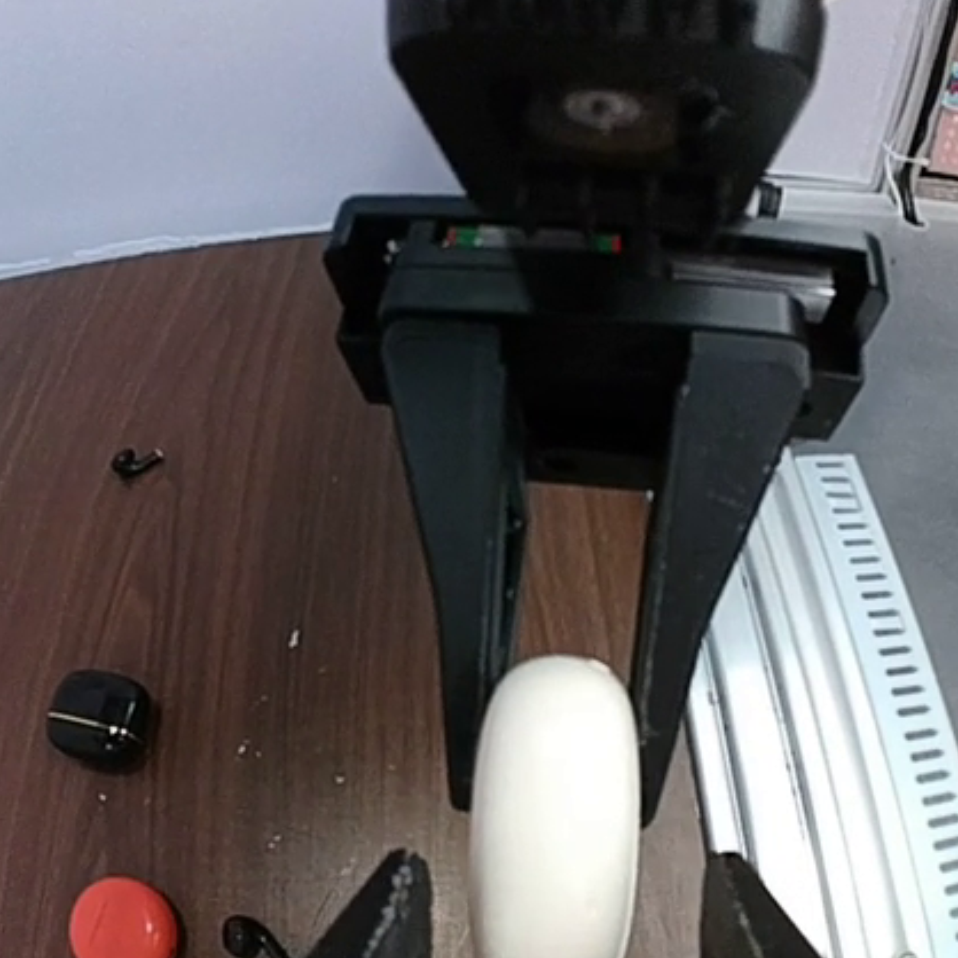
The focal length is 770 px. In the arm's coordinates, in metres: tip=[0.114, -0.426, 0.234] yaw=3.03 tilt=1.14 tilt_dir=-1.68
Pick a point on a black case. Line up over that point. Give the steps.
Black case: pixel (101, 720)
Going straight down, the gripper lands at: (566, 888)
Offset right in the image ≈ -0.214 m
Offset up in the image ≈ 0.094 m
Image right, in the arm's axes = (cos(yaw), sin(yaw)) = (cos(3.03), sin(3.03)) = (-0.994, 0.111)
Image up, in the arm's axes = (-sin(yaw), cos(yaw)) = (-0.111, -0.994)
Move = offset right × image right + offset up × image up = -0.214 × (-0.994, 0.111) + 0.094 × (-0.111, -0.994) = (0.202, -0.117) m
New position = tip + move = (0.114, -0.426) + (0.202, -0.117) = (0.316, -0.543) m
Length of the move = √(0.202² + (-0.117)²) = 0.233 m
Lined up before moving (within 0.02 m)? 0.233 ≥ 0.02, so no
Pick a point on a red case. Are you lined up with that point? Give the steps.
Red case: pixel (122, 933)
Going straight down, the gripper lands at: (566, 888)
Offset right in the image ≈ -0.181 m
Offset up in the image ≈ 0.001 m
Image right, in the arm's axes = (cos(yaw), sin(yaw)) = (cos(3.03), sin(3.03)) = (-0.994, 0.111)
Image up, in the arm's axes = (-sin(yaw), cos(yaw)) = (-0.111, -0.994)
Move = offset right × image right + offset up × image up = -0.181 × (-0.994, 0.111) + 0.001 × (-0.111, -0.994) = (0.180, -0.021) m
New position = tip + move = (0.114, -0.426) + (0.180, -0.021) = (0.294, -0.447) m
Length of the move = √(0.180² + (-0.021)²) = 0.181 m
Lined up (within 0.02 m)? 0.181 ≥ 0.02, so no
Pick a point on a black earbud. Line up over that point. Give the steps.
Black earbud: pixel (140, 464)
Going straight down, the gripper lands at: (566, 888)
Offset right in the image ≈ -0.260 m
Offset up in the image ≈ 0.264 m
Image right, in the arm's axes = (cos(yaw), sin(yaw)) = (cos(3.03), sin(3.03)) = (-0.994, 0.111)
Image up, in the arm's axes = (-sin(yaw), cos(yaw)) = (-0.111, -0.994)
Move = offset right × image right + offset up × image up = -0.260 × (-0.994, 0.111) + 0.264 × (-0.111, -0.994) = (0.229, -0.291) m
New position = tip + move = (0.114, -0.426) + (0.229, -0.291) = (0.343, -0.717) m
Length of the move = √(0.229² + (-0.291)²) = 0.370 m
Lined up before moving (within 0.02 m)? 0.370 ≥ 0.02, so no
